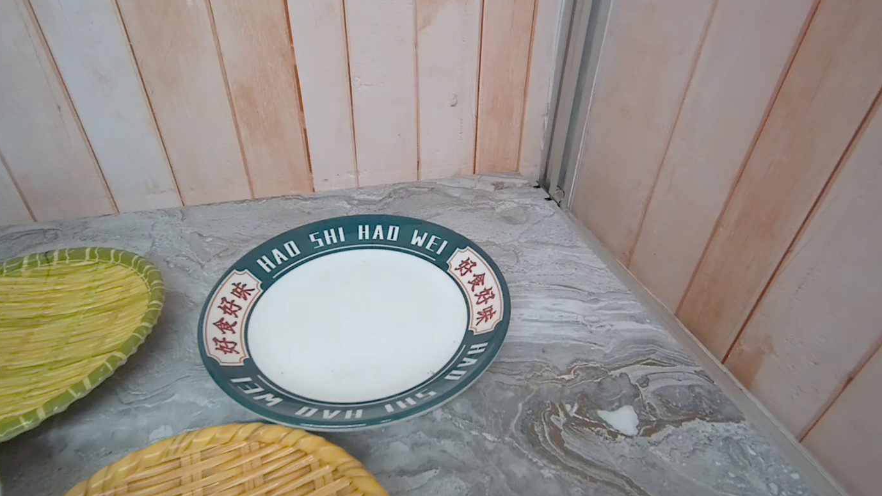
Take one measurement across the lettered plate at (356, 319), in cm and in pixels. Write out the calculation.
Actual size ≈ 20.2 cm
Edges: (202, 358), (505, 285)
Size in the image = √((505 - 202)² + (358 - 285)²) = 312 px
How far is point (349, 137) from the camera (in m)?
0.457
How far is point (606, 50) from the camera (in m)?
0.419
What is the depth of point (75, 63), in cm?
38.4
